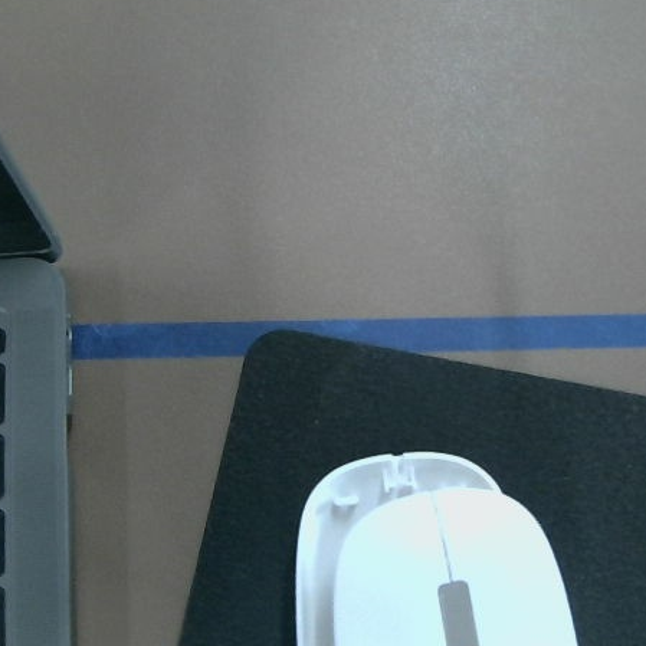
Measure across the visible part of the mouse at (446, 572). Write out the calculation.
Physical size ≈ 5.2 cm
Endpoints: (335, 572), (558, 572)
Apparent size = 558 - 335 = 223 px
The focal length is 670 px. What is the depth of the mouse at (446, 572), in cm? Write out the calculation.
Distance = focal length × physical size / apparent size = 670 × 5.2 / 223 = 15.6 cm
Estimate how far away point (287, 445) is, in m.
0.185
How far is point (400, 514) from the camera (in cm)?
15.2
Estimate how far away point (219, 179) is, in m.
0.201
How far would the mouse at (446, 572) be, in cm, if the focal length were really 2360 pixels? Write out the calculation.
Distance = focal length × physical size / apparent size = 2360 × 5.2 / 223 = 55.0 cm
